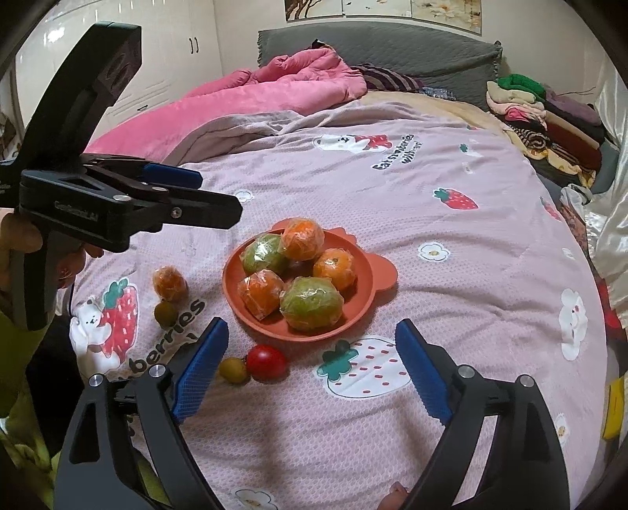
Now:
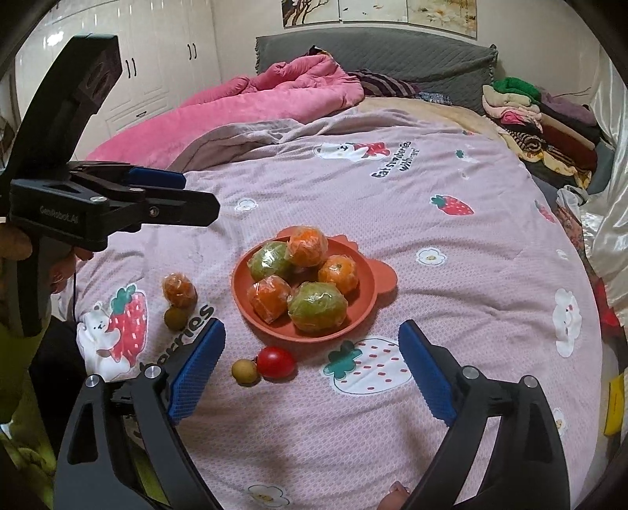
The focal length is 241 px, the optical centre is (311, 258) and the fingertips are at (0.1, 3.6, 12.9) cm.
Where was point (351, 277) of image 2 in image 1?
[347, 272]
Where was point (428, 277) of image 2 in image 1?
[431, 274]
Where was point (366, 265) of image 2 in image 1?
[365, 260]
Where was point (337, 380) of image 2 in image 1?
[331, 382]
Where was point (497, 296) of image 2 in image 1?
[502, 295]
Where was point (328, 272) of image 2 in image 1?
[323, 266]
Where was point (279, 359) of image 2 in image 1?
[270, 359]
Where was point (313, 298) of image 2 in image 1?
[306, 294]
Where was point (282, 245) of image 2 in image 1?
[276, 238]
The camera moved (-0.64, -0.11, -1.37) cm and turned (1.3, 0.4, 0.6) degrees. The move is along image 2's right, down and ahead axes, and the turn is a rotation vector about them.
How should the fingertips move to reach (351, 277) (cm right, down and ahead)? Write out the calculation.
In image 1: (347, 272)
Lens distortion: small
Without the rotation = (347, 272) rotated by (-1.3, -0.4, -0.6) degrees = (346, 277)
Shift in x = 346 − 351 = -5 px, too small to triangulate
Depth ≈ 22.3 cm
Right of the camera = (x − centre x) × depth / focal length = (351 − 311) × 22.3 / 241 = 3.7 cm
Down from the camera = (y − centre y) × depth / focal length = (277 − 258) × 22.3 / 241 = 1.8 cm
From the fingertips = (right, down, depth) − fingertips = (3.7, 1.8, 22.3) − (0.1, 3.6, 12.9) = (3.6, -1.8, 9.4) cm
Between the fingers? no
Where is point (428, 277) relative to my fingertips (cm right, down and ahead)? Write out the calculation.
In image 1: (431, 274)
Lens distortion: small
Without the rotation = (431, 274) rotated by (-1.3, -0.4, -0.6) degrees = (429, 278)
Shift in x = 429 − 428 = 1 px, too small to triangulate
Depth ≈ 23.3 cm
Right of the camera ≈ 12.4 cm
Down from the camera ≈ 2.0 cm
From the fingertips = (right, down, depth) − fingertips = (12.4, 2.0, 23.3) − (0.1, 3.6, 12.9) = (12.3, -1.6, 10.4) cm
Between the fingers? no
